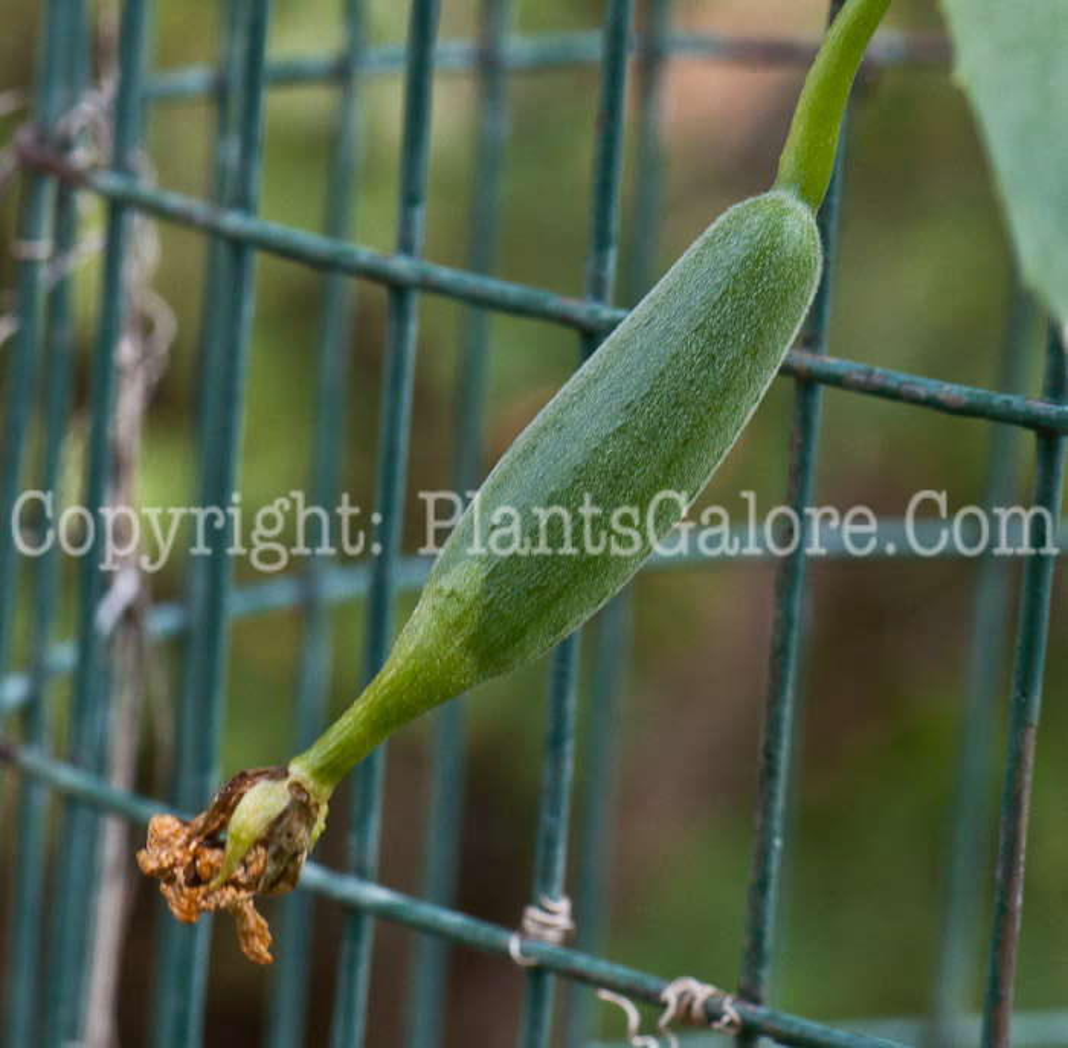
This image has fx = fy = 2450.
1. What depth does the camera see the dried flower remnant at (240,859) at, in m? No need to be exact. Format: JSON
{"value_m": 0.34}
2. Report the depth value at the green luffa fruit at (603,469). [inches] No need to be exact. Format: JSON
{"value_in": 14}
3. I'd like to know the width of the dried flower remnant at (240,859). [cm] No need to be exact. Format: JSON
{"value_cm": 2}
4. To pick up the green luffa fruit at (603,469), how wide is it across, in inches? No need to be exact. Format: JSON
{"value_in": 1}
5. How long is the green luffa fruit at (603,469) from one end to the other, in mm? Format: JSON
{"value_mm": 107}
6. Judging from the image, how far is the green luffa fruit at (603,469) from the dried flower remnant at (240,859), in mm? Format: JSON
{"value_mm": 75}
